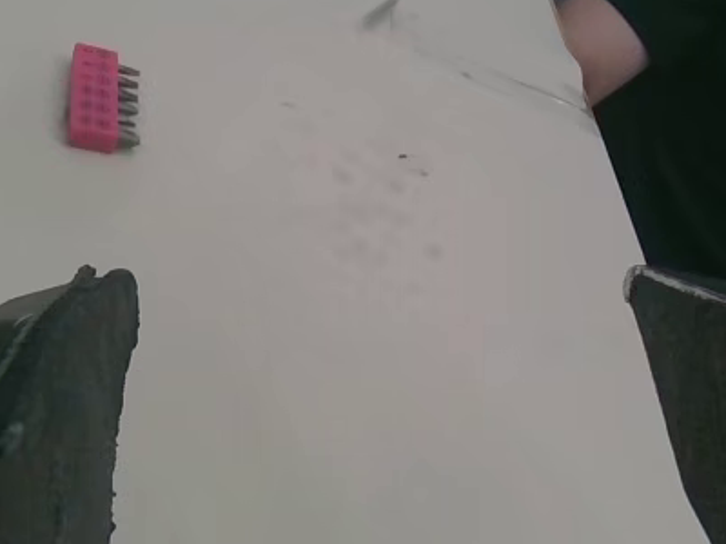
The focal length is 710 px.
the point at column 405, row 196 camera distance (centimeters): 30.2
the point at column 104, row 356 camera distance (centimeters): 8.6
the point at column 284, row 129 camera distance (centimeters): 29.4
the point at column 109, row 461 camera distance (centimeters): 8.7
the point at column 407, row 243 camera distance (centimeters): 28.2
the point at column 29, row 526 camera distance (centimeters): 6.1
